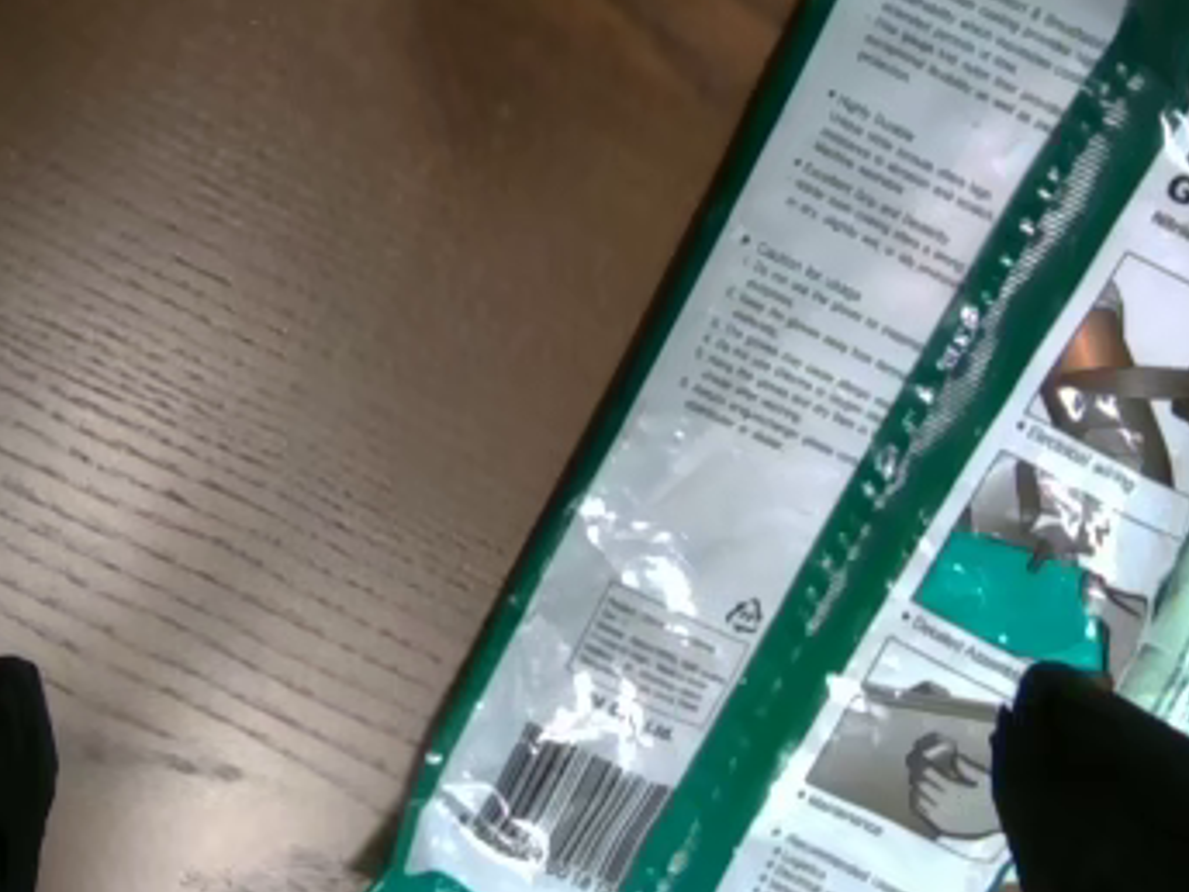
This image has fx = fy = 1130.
What's the printed barcode at (572, 810)'s width?
A. 0.02m B. 0.04m
B.
